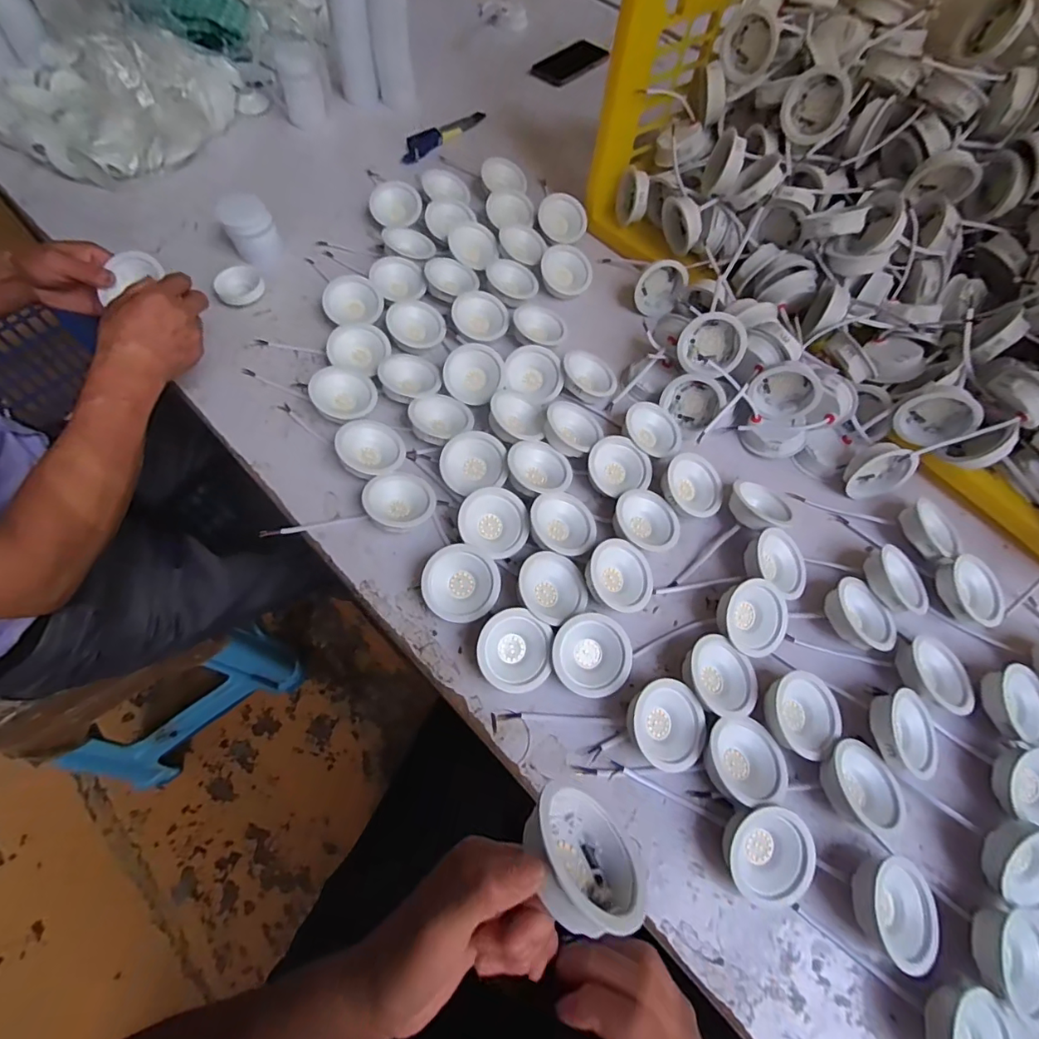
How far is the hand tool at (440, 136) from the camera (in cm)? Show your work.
Opposite edges: (401, 162), (483, 112)
Physical span across the view ≈ 16.2 cm
Span in pixels = sqrt((483 - 401)^2 + (162 - 112)^2) = 96 px
Focal length ≈ 510 px
Depth = focal length * physical span / span in pixels = 510 * 16.2 / 96 = 86.1 cm
